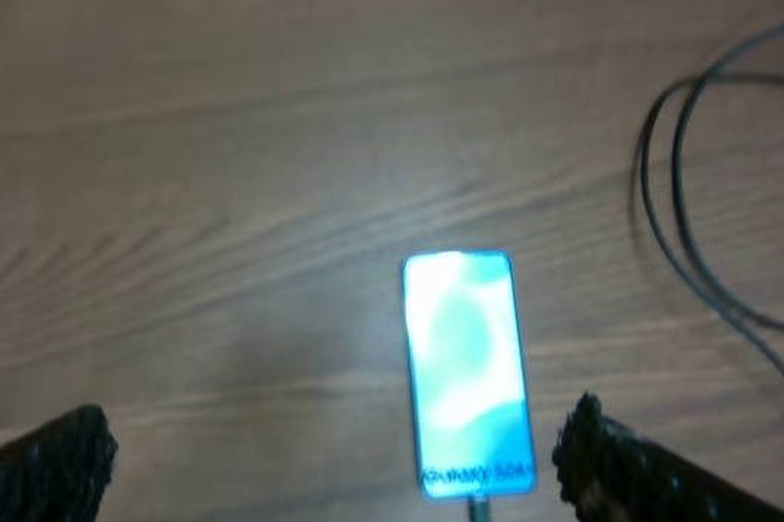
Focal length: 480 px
From the fingertips, how far forward (along the gripper axis) is the phone near 462,320?
a. 4.2 in
b. 8.0 in
c. 2.3 in
b
How far should you strafe to line up with the phone near 462,320?
a. 3.2 in to the left
b. 3.2 in to the right
b
